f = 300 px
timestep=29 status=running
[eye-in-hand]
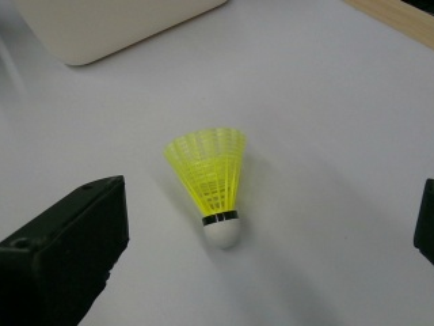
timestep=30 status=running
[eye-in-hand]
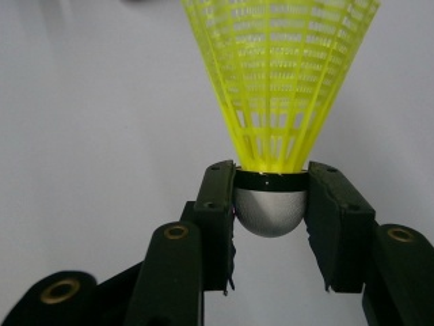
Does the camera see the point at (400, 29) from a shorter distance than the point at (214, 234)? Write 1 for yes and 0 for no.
0
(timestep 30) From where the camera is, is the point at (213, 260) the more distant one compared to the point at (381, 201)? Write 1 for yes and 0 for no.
0
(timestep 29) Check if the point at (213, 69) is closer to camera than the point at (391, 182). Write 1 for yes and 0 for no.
0
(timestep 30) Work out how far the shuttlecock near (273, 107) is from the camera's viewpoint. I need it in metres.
0.073 meters
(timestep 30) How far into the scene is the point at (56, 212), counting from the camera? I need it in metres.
0.245 meters
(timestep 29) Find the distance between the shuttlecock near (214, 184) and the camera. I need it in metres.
0.209 meters
